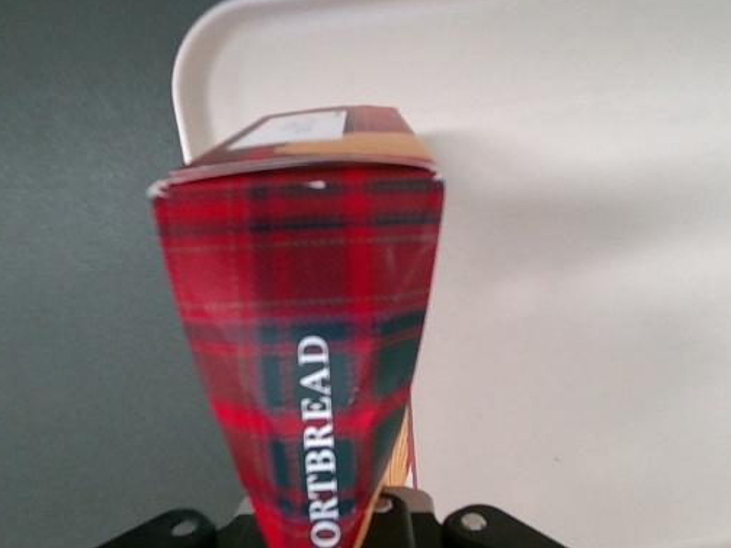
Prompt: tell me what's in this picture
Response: a red tartan shortbread box is at the black gripper, above a cream-white tray on a dark grey-green surface.

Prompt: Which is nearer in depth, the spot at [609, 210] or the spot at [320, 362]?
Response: the spot at [320, 362]

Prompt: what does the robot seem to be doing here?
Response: picking up or placing a shortbread box

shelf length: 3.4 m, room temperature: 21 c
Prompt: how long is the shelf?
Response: 3.4 m

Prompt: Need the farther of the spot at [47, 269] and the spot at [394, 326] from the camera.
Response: the spot at [47, 269]

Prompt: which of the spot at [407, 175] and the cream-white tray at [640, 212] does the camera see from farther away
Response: the cream-white tray at [640, 212]

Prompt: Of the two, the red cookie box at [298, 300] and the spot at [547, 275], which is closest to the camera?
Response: the red cookie box at [298, 300]

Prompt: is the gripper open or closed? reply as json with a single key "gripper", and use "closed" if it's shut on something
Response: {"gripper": "closed"}

